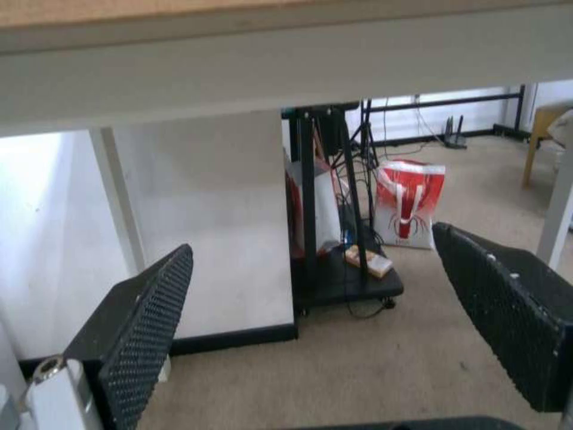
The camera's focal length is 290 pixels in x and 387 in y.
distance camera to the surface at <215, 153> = 80.3 cm
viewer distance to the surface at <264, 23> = 14.7 cm
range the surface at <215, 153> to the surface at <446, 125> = 283.9 cm
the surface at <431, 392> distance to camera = 81.2 cm
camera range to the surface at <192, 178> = 81.9 cm
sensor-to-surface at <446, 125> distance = 291.2 cm
